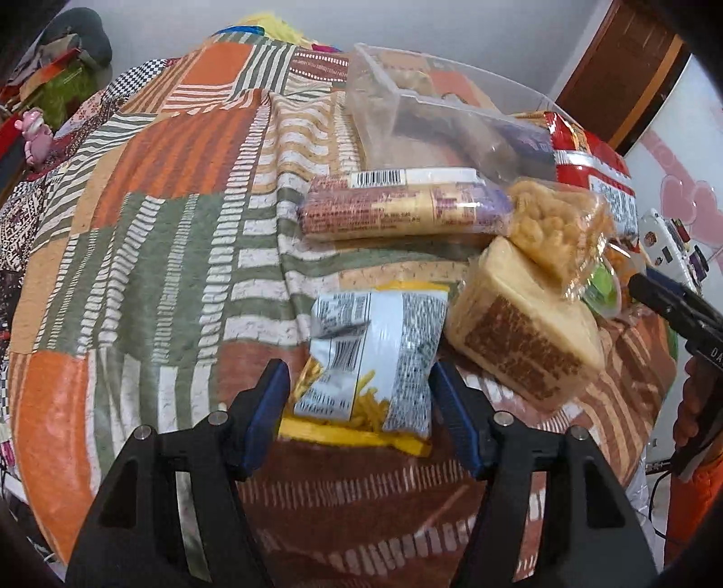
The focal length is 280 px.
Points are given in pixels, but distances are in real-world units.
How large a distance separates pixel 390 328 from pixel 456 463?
6.7 centimetres

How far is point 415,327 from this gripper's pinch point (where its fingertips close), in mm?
39

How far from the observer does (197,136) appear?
0.199 meters

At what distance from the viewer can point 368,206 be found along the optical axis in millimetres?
136

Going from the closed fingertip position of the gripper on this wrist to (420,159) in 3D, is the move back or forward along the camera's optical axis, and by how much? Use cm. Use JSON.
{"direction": "forward", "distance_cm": 3.1}

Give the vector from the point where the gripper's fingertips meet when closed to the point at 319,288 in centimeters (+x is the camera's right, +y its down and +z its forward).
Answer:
(-2.1, -3.7, 0.7)

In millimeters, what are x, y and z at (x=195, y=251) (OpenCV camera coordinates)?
(-103, -25, 148)

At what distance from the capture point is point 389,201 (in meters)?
0.136

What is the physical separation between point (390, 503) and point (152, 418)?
0.117 metres

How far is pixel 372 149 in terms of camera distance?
168mm

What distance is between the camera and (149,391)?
10.2cm

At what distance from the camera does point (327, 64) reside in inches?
15.75

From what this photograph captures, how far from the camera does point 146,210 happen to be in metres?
0.149

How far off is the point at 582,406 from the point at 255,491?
0.541 feet

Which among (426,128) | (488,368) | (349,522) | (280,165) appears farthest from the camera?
(280,165)

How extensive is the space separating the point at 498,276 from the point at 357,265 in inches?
2.89

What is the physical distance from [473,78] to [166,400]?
37.2cm

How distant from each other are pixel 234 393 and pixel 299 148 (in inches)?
6.50

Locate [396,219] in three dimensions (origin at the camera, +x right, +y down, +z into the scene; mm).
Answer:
(17, -36, 135)

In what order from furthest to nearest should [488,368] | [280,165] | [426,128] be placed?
[280,165] → [426,128] → [488,368]

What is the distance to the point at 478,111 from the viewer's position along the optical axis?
4.86 inches

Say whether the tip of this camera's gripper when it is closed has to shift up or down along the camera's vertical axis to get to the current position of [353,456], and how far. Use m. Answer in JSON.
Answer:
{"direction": "down", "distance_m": 0.033}

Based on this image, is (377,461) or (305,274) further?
(305,274)

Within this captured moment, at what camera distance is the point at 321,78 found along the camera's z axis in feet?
1.291

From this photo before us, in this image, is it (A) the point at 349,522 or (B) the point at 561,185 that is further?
(B) the point at 561,185

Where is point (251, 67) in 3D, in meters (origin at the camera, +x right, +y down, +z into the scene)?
(-0.214, -0.433, 0.370)

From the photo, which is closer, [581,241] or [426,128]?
[581,241]
